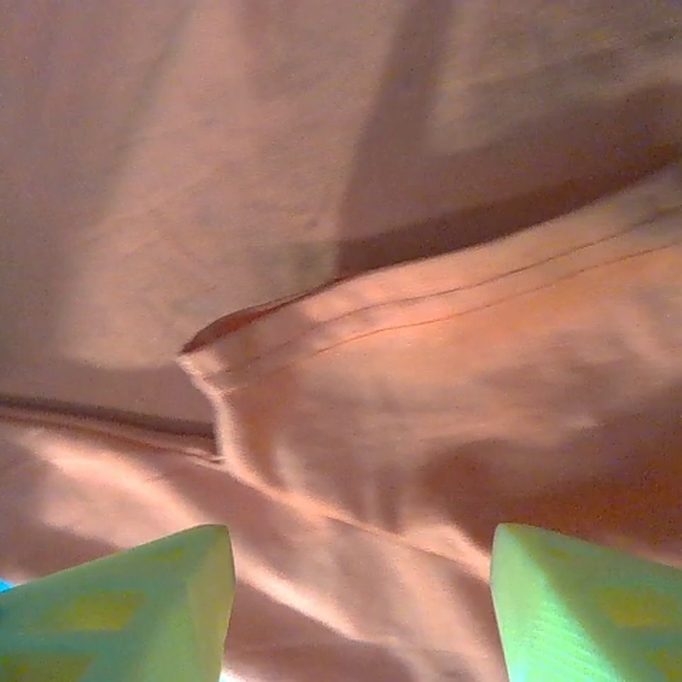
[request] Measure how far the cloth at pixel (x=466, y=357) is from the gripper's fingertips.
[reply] approx. 3.3 inches
